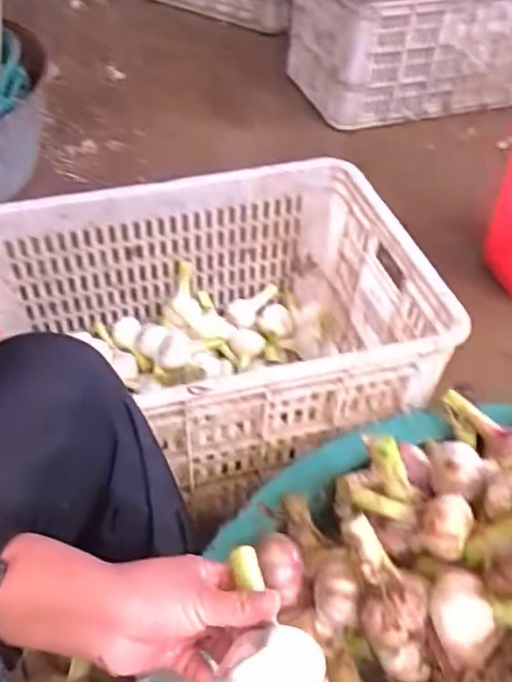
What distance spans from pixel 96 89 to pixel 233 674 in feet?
5.731

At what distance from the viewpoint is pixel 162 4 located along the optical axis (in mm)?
2094

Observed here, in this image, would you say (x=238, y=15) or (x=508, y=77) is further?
(x=238, y=15)

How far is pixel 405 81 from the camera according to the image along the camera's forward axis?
4.919ft

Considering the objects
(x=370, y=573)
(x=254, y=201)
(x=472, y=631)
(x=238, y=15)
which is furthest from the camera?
(x=238, y=15)

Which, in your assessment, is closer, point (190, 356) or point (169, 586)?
point (169, 586)

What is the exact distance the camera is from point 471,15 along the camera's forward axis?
146.0 centimetres

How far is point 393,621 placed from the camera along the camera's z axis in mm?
451

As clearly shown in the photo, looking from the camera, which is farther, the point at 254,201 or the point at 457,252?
the point at 457,252

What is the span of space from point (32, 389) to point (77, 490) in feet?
0.266

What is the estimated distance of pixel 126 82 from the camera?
1716 millimetres

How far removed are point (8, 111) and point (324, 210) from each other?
634 millimetres

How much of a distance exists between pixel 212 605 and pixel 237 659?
3.6 centimetres

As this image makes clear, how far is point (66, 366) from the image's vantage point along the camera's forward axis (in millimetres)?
460

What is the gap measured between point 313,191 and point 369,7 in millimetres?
713

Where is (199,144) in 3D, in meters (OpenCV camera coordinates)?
(-0.135, -0.466, 1.495)

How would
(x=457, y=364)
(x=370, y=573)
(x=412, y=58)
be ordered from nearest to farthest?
(x=370, y=573) < (x=457, y=364) < (x=412, y=58)

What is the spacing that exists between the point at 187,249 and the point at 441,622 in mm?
610

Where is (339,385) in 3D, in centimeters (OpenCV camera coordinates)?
(8.5, 4.6, 63.5)

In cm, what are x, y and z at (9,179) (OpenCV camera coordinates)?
(-48.2, -31.5, 121.1)

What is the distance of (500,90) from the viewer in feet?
5.336

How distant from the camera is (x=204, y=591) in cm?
37.7

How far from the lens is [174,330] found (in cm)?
90.0
